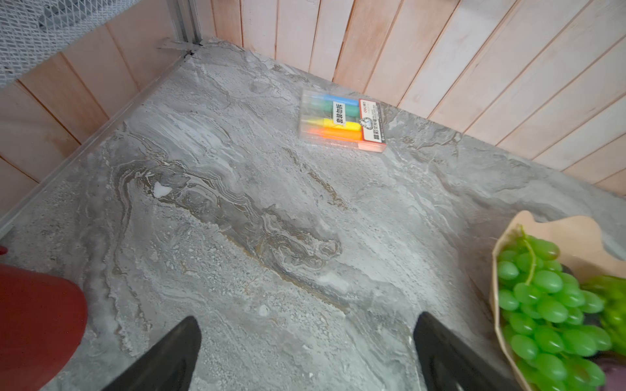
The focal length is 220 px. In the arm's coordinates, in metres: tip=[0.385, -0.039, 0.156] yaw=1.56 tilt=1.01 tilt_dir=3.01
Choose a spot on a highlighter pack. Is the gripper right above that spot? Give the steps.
Highlighter pack: pixel (341, 121)
Going straight down, the gripper lands at: (282, 331)
Error right in the picture: about 0.076 m
Error up in the picture: about 0.264 m
Picture right, in the arm's axes = (cos(yaw), sin(yaw)) = (cos(1.56), sin(1.56)) = (0.011, 1.000)
Picture up, in the arm's axes = (-sin(yaw), cos(yaw)) = (-1.000, 0.011)
Move = error right * picture right + error up * picture up = 0.076 * (0.011, 1.000) + 0.264 * (-1.000, 0.011) = (-0.263, 0.079) m
Target = tip + move = (0.385, -0.039) + (-0.263, 0.079) = (0.122, 0.040) m
Length of the move = sqrt((-0.263)^2 + 0.079^2) = 0.275 m
Lined up (within 0.02 m)? 0.275 >= 0.02, so no
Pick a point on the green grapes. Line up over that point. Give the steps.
Green grapes: pixel (548, 304)
Going straight down, the gripper lands at: (282, 331)
Error right in the picture: about 0.226 m
Error up in the picture: about 0.016 m
Picture right, in the arm's axes = (cos(yaw), sin(yaw)) = (cos(1.56), sin(1.56)) = (0.011, 1.000)
Picture up, in the arm's axes = (-sin(yaw), cos(yaw)) = (-1.000, 0.011)
Move = error right * picture right + error up * picture up = 0.226 * (0.011, 1.000) + 0.016 * (-1.000, 0.011) = (-0.014, 0.226) m
Target = tip + move = (0.385, -0.039) + (-0.014, 0.226) = (0.371, 0.187) m
Length of the move = sqrt((-0.014)^2 + 0.226^2) = 0.226 m
Lined up to begin with (within 0.02 m)? 0.226 >= 0.02, so no
